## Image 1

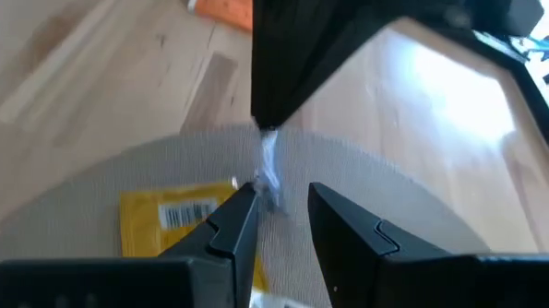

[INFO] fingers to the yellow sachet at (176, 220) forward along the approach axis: 27 millimeters
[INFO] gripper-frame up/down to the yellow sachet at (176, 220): Down by 31 millimeters
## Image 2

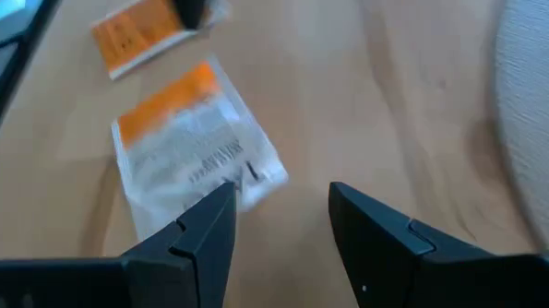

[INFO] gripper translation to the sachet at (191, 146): Left by 41 millimeters / up by 6 millimeters / forward by 32 millimeters
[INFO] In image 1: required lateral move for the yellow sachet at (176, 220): Left
